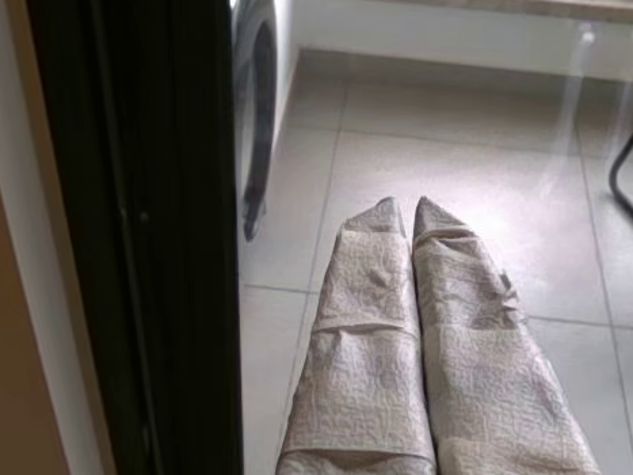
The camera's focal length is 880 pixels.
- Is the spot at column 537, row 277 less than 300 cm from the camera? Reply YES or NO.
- YES.
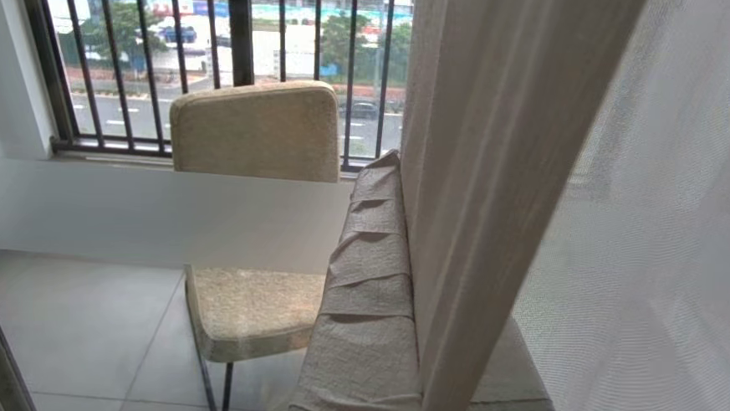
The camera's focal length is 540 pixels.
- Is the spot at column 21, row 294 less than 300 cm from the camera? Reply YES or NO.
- YES.
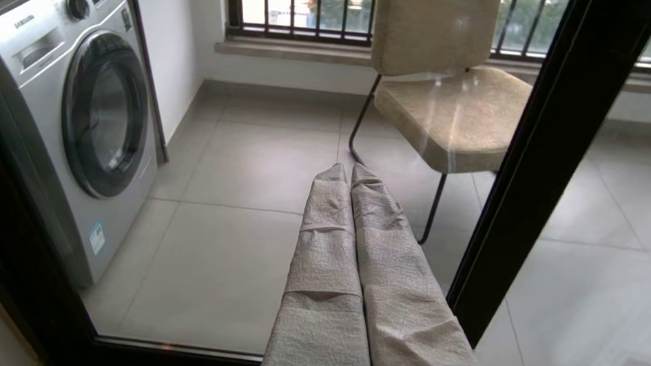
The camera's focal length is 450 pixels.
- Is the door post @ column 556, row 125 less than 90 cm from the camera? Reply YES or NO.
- YES.
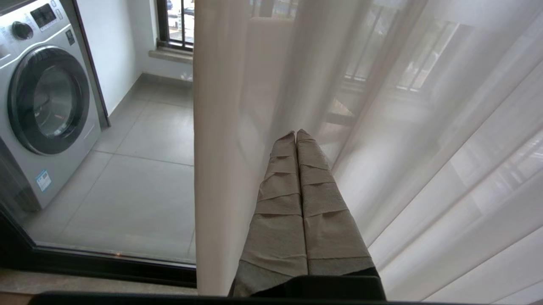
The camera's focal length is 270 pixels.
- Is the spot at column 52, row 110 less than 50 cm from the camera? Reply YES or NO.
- NO.
